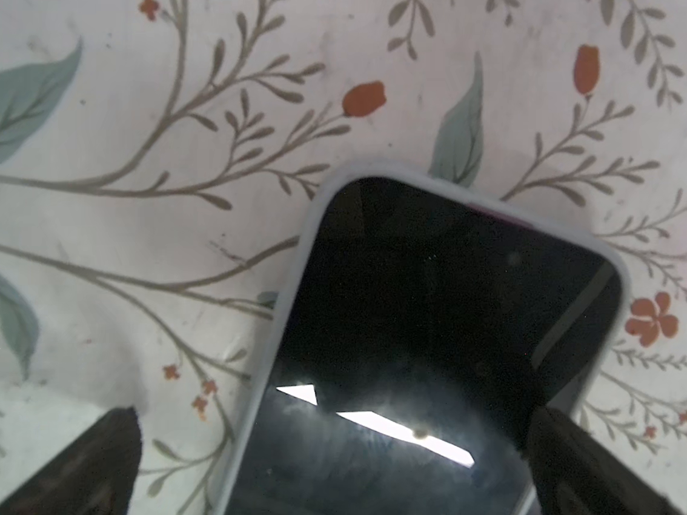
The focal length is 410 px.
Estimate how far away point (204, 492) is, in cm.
10.9
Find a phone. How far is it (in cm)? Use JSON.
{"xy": [446, 306], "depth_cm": 8.9}
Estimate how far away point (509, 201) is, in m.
0.097
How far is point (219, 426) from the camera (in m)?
0.105
